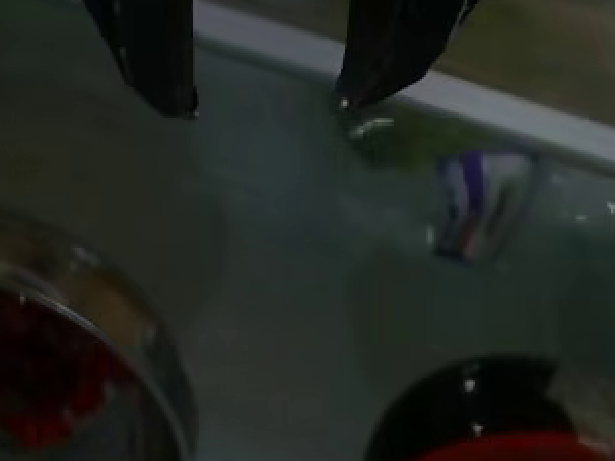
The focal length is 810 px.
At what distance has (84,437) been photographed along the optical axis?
0.37 m

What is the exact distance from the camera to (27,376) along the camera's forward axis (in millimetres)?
364

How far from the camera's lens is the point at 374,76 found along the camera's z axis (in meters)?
0.10

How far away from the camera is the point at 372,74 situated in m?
0.10

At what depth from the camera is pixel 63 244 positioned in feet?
1.02

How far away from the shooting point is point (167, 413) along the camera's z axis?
30.0cm

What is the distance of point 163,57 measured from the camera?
0.300ft

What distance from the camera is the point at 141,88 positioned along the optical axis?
0.319 feet

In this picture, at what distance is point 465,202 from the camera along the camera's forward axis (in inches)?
17.91
